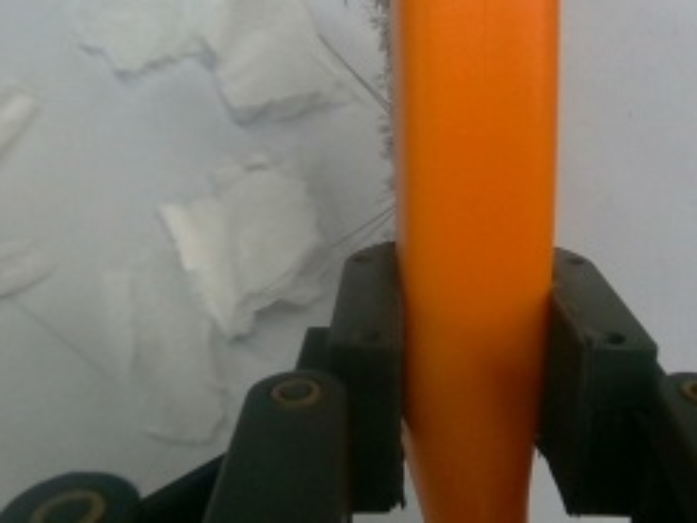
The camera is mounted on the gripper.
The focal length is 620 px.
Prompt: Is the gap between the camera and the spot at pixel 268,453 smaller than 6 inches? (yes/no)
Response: yes

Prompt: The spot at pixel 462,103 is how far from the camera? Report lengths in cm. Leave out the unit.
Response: 8.1

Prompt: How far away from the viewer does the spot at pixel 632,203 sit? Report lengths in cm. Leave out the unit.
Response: 19.9

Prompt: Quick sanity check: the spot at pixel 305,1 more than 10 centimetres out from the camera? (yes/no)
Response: yes

